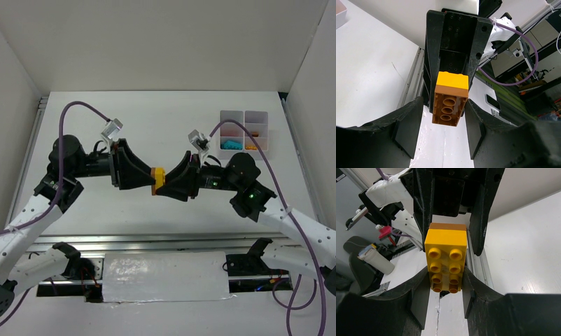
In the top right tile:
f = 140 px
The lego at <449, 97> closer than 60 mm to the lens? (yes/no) no
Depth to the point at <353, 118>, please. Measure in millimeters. about 385 mm
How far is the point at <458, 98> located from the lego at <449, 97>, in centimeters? about 0.9 cm
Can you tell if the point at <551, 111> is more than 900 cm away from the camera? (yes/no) no
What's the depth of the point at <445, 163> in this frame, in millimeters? about 497 mm
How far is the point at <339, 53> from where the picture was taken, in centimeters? about 45.6 cm
